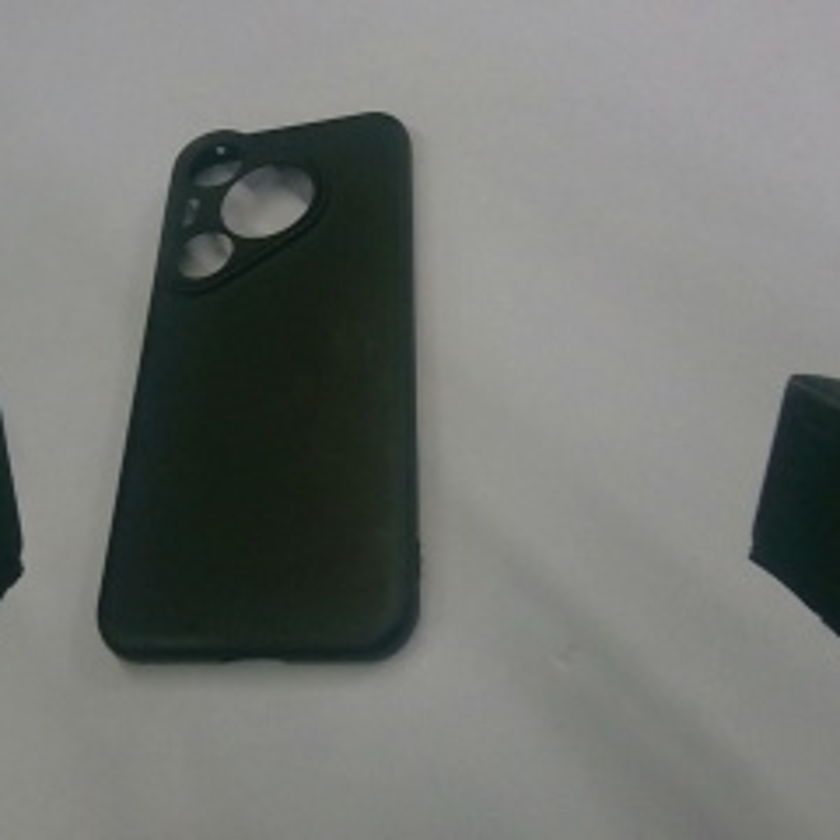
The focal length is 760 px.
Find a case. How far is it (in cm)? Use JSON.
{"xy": [271, 393], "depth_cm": 19.9}
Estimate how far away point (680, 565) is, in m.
0.17
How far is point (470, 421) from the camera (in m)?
0.19
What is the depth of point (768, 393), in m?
0.18
